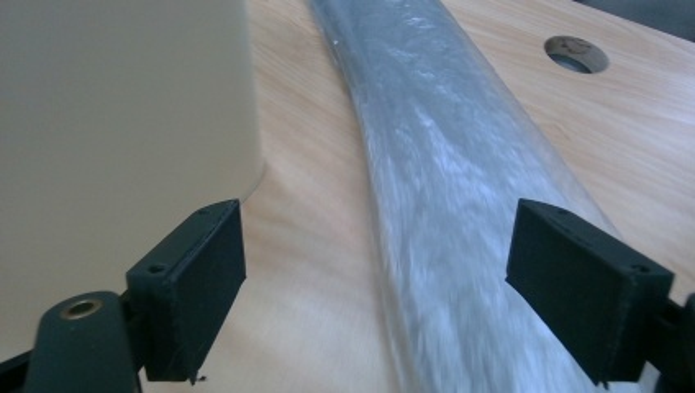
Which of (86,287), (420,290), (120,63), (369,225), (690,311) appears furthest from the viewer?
(369,225)

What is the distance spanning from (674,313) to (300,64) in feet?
0.783

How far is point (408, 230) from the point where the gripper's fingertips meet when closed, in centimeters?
5.2

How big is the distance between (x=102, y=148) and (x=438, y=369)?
14.5 cm

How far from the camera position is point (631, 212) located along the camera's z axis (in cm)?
19.8

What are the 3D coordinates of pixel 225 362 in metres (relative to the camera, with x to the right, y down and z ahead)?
(-0.049, 0.068, 0.144)

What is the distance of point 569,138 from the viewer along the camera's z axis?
0.227 meters

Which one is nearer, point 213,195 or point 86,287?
point 86,287

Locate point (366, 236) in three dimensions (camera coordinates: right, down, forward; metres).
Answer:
(0.010, 0.020, 0.180)

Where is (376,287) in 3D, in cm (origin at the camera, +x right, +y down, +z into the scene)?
(1.4, 4.2, 16.5)

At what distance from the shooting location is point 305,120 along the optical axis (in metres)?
0.222

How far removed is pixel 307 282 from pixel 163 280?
10.6 cm

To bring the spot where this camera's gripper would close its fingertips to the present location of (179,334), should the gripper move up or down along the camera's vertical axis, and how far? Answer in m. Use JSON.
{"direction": "down", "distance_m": 0.019}

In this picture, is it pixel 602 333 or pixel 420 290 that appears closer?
pixel 602 333

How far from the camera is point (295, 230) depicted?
0.588ft

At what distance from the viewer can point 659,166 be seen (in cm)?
21.8

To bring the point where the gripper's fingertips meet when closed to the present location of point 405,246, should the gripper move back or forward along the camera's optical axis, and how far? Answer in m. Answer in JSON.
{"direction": "forward", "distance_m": 0.046}

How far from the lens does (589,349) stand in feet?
0.236

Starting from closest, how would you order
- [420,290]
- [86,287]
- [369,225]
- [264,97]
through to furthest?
[86,287] → [420,290] → [369,225] → [264,97]

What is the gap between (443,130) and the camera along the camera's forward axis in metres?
0.201

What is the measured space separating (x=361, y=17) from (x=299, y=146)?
13.0 cm

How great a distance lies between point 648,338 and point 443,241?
97 mm

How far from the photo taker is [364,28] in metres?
0.261

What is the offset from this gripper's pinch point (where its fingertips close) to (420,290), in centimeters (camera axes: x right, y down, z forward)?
(2.3, 3.4, 4.1)

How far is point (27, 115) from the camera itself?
7.8 centimetres

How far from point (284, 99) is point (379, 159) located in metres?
0.090

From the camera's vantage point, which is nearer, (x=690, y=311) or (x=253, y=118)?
(x=690, y=311)
